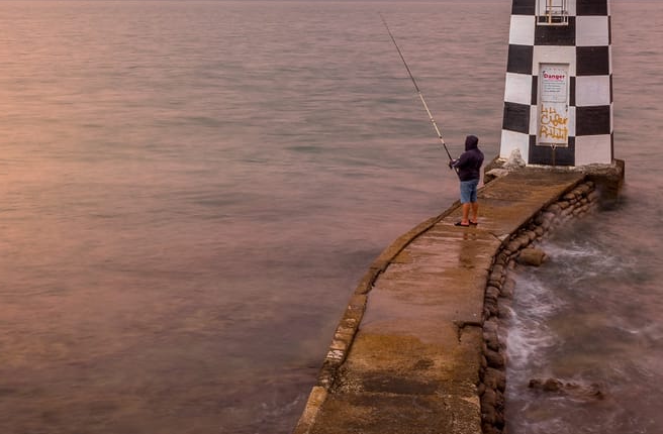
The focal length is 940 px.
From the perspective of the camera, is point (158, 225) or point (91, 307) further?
point (158, 225)

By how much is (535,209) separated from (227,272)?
5078mm

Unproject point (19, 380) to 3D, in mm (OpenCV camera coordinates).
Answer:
(-3621, 1881, 10861)

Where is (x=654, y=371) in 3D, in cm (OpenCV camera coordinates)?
(370, 175, 1148)

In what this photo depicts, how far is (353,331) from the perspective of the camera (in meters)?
9.76

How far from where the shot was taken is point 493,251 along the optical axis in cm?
1304

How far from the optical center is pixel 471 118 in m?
34.8

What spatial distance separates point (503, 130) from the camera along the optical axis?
61.8ft

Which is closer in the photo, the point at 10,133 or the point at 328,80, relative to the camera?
the point at 10,133

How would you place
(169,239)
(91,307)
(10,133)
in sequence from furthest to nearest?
(10,133) > (169,239) > (91,307)

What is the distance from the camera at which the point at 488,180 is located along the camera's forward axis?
1783cm

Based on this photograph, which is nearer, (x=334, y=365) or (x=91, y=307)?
(x=334, y=365)

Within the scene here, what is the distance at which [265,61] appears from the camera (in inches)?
2409

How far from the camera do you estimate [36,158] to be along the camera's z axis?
2577 cm

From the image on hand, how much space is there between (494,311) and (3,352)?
6.10 metres

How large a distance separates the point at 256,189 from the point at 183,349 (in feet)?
34.3

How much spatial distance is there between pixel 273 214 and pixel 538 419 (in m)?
10.3

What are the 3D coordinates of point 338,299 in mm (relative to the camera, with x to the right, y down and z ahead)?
(70, 1186, 14080)

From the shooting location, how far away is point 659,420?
401 inches

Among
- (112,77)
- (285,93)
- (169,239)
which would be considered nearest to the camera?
(169,239)

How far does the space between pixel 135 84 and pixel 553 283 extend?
35.5m

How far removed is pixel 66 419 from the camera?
32.5 ft

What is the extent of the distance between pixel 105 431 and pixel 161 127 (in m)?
23.0
